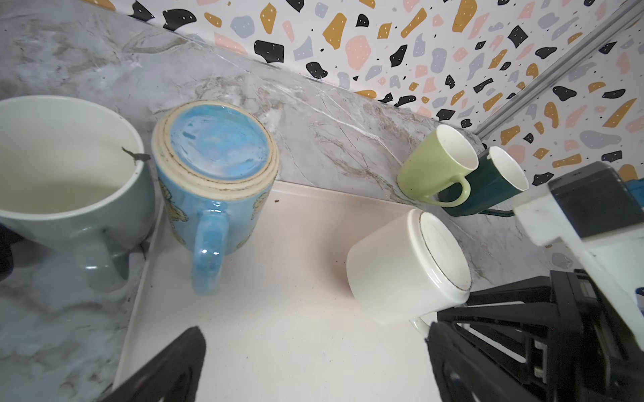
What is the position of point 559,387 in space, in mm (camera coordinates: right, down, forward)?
(154, 105, 143)

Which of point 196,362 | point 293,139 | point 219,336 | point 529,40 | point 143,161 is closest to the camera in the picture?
point 196,362

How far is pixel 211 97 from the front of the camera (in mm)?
324

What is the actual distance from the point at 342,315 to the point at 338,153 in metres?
0.237

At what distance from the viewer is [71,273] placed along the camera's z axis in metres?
0.183

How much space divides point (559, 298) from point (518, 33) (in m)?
0.579

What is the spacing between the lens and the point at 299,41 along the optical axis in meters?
0.420

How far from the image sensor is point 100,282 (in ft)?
0.415

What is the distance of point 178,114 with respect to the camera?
0.152 m

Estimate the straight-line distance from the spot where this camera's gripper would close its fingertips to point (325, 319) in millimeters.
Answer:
164

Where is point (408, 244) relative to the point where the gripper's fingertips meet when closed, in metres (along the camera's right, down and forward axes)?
(0.071, -0.025, 0.083)

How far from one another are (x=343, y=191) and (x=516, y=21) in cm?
50.0

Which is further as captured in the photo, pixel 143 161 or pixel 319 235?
pixel 319 235

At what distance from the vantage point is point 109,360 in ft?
0.557

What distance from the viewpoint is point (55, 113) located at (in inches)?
5.71

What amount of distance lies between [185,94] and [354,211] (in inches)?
11.03

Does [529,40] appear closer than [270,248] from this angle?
No

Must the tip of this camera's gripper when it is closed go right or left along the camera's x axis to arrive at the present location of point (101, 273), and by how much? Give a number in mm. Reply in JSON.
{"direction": "left", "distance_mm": 121}

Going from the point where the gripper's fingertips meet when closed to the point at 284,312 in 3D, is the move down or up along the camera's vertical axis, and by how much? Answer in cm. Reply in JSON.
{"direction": "down", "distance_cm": 4.9}

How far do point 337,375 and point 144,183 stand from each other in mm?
232

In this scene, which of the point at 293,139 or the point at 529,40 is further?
the point at 529,40

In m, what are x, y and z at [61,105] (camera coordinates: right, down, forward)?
(-0.164, -0.063, 0.144)

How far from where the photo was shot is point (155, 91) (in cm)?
29.1

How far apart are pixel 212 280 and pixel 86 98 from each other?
0.874 ft

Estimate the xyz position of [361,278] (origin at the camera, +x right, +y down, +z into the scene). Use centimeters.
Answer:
(4.0, 6.1, 21.2)

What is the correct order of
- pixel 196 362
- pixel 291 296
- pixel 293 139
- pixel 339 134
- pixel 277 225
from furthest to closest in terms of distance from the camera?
pixel 339 134
pixel 293 139
pixel 277 225
pixel 291 296
pixel 196 362

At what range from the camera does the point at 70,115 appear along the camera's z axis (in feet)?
0.489
